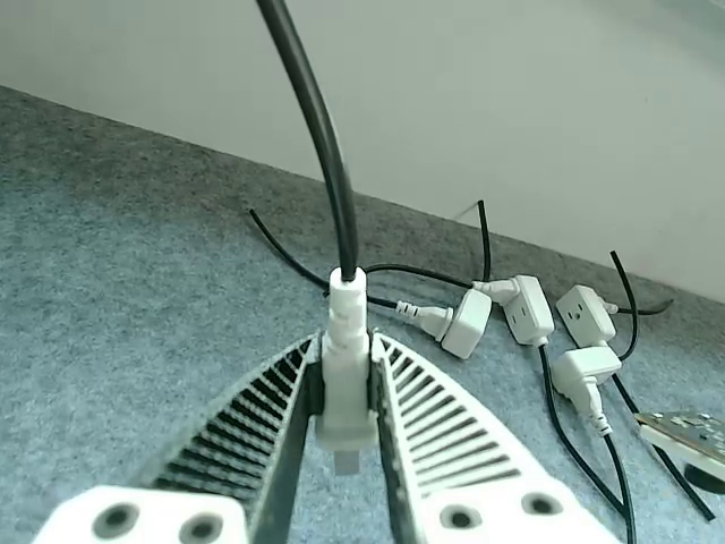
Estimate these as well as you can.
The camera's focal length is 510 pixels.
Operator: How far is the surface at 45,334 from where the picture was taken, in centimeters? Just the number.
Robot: 25.5
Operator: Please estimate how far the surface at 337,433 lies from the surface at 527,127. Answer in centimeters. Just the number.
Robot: 35.9
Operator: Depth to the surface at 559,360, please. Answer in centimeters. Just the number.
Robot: 36.7
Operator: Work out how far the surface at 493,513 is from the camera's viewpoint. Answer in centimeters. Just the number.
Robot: 7.3
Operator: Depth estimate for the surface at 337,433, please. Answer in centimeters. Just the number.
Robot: 13.4
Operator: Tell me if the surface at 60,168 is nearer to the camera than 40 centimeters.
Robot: yes
